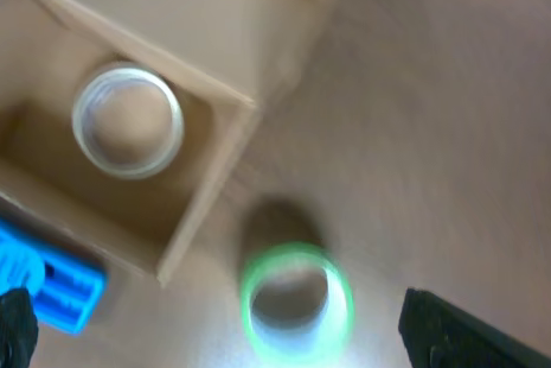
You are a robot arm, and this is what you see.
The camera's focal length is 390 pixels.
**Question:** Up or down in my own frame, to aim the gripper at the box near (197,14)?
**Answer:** up

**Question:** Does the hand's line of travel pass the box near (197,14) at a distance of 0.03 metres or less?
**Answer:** no

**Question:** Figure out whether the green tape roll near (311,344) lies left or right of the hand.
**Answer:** right

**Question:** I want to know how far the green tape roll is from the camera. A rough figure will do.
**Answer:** 0.32 metres

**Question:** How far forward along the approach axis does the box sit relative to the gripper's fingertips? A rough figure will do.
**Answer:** 0.22 metres

